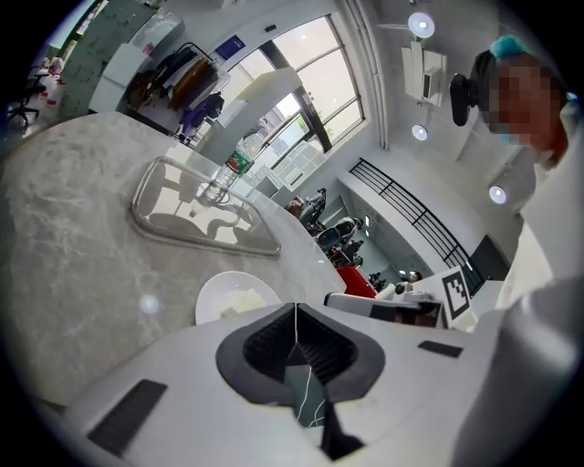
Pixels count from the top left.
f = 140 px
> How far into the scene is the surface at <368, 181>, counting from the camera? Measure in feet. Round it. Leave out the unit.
15
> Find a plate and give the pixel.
<234, 294>
